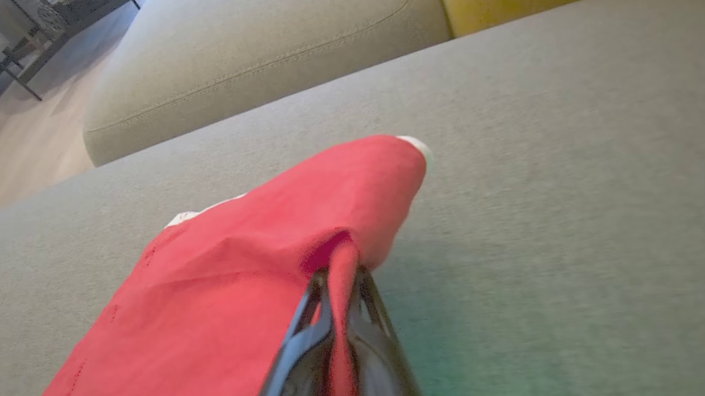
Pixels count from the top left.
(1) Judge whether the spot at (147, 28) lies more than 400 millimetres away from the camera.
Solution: yes
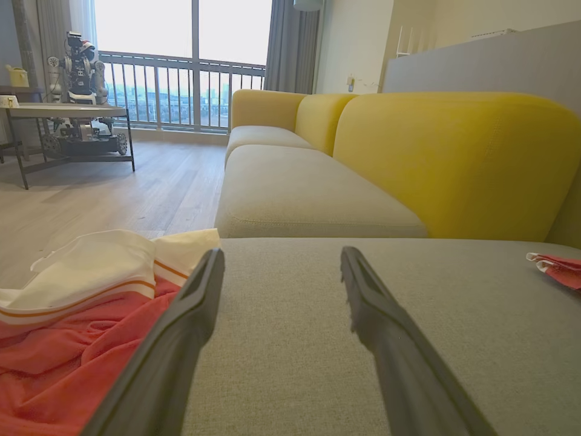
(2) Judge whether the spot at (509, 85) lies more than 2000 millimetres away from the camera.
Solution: no
